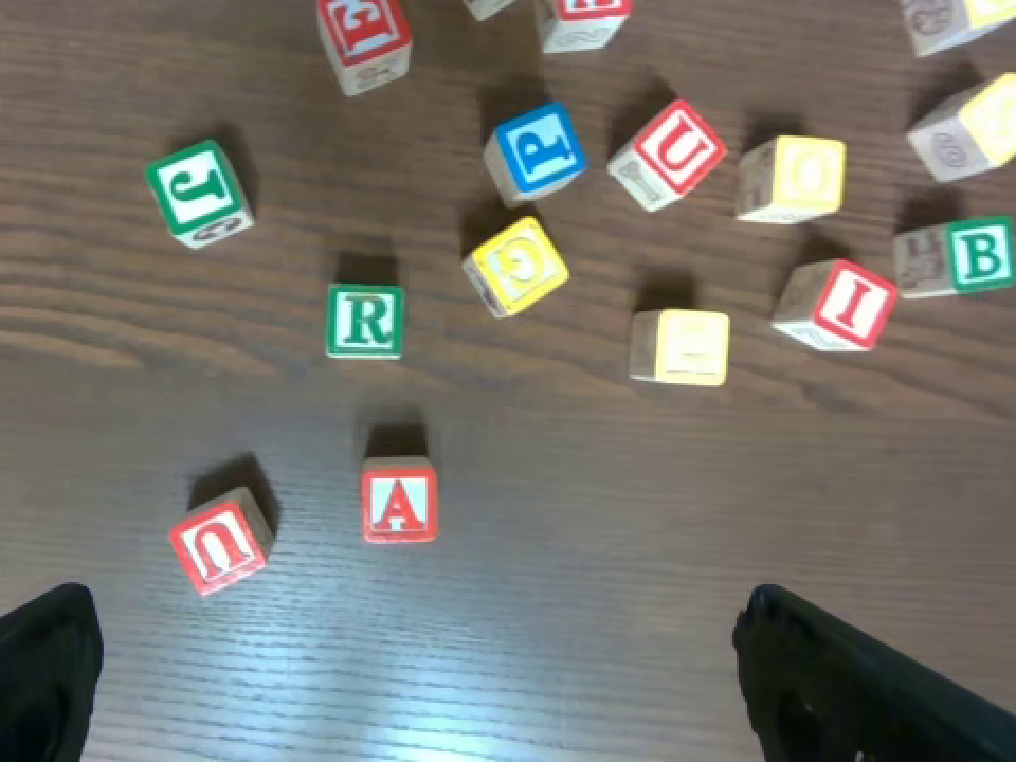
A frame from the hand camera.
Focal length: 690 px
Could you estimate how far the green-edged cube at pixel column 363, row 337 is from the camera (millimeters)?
274
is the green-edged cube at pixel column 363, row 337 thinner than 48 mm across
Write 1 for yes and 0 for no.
1
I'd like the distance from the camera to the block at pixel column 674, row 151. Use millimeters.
280
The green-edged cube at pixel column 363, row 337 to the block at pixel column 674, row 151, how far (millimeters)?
148
